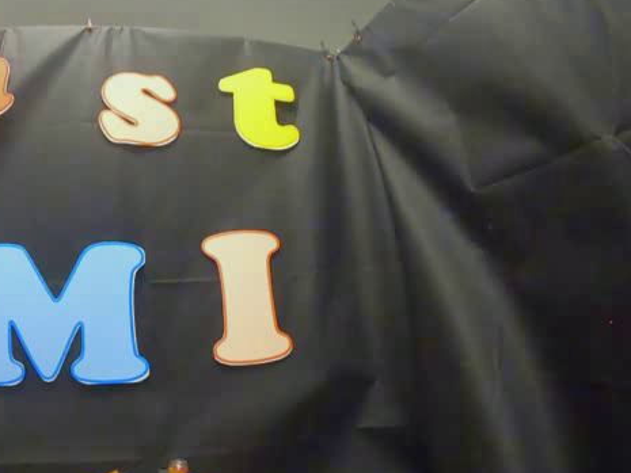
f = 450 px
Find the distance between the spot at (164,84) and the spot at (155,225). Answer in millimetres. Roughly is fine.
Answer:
~424 mm
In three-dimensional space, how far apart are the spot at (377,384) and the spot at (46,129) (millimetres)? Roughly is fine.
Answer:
~960 mm
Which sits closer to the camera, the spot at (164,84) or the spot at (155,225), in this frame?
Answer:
the spot at (155,225)
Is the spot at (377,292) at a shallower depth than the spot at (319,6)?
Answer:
yep
